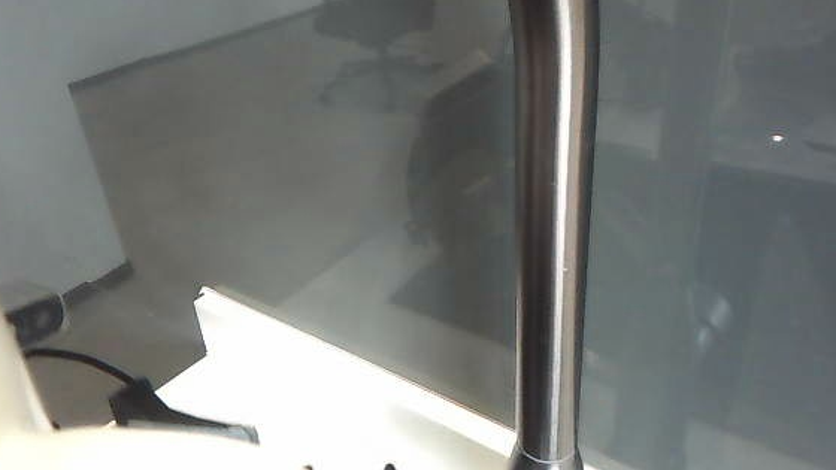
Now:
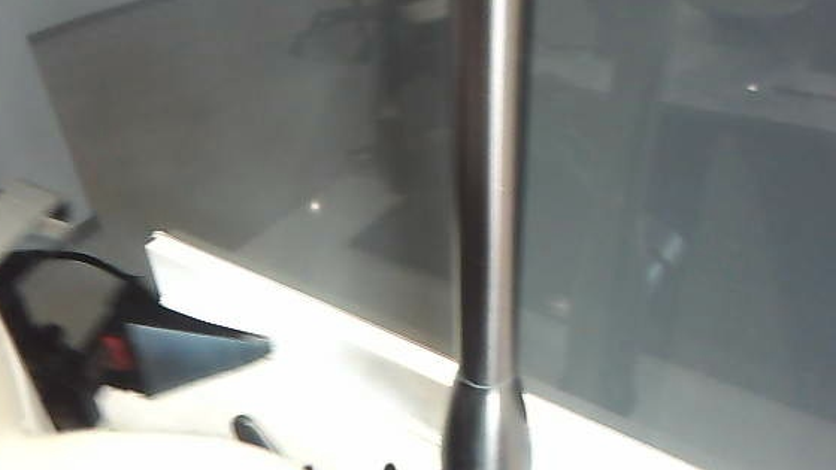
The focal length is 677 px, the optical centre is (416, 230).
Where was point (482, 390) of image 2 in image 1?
[544, 464]
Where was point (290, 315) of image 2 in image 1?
[335, 374]
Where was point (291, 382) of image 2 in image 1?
[334, 441]
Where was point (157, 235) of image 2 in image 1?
[205, 291]
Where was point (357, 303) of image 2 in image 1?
[402, 363]
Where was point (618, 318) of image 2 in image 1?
[672, 388]
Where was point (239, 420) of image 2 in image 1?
out of view
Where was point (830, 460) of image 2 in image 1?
out of view
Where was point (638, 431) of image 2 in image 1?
out of view
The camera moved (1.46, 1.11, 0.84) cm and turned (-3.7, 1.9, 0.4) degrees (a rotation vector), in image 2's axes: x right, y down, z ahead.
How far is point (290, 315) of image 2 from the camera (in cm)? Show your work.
In image 1: (335, 374)
Lens distortion: small
Without the rotation = (335, 374) rotated by (3.7, -1.9, -0.4) degrees = (314, 330)
Shift in x = 314 - 290 = 24 px
Pixels from centre = 314 - 416 = -102 px
Depth = (focal length * move right - pixels from centre * move ahead) / shift = (677 * 1.46 - (-102) * 0.84) / 24 = (988.42 - (-85.68)) / 24 = 1074.1 / 24 = 44.8 cm
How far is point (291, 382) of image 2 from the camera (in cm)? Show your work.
In image 1: (334, 441)
Lens distortion: small
Without the rotation = (334, 441) rotated by (3.7, -1.9, -0.4) degrees = (314, 395)
Shift in x = 314 - 291 = 23 px
Pixels from centre = 314 - 416 = -102 px
Depth = (focal length * move right - pixels from centre * move ahead) / shift = (677 * 1.46 - (-102) * 0.84) / 23 = (988.42 - (-85.68)) / 23 = 1074.1 / 23 = 46.7 cm
